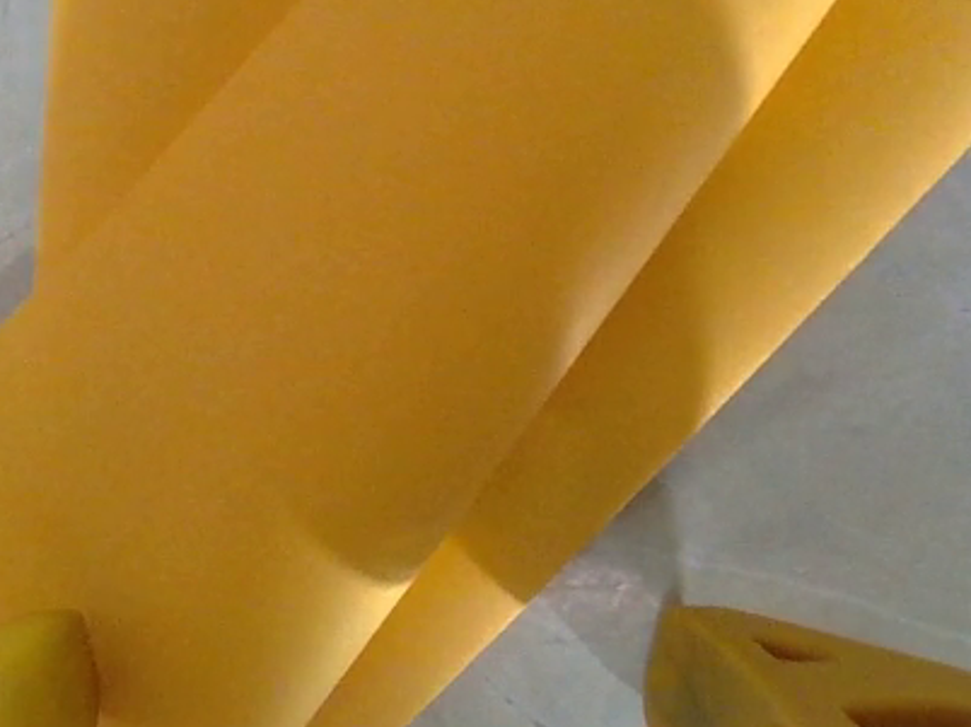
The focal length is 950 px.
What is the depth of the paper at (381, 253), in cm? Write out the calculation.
True size ≈ 3.5 cm
Endpoints: (216, 96), (540, 404)
Size in the image = sqrt((540 - 216)^2 + (404 - 96)^2) = 447 px
Distance from the camera = focal length * true size / size in the image = 950 * 3.5 / 447 = 7.4 cm
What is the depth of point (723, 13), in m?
0.063
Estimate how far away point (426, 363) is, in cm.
7.4
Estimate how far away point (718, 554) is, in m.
0.087
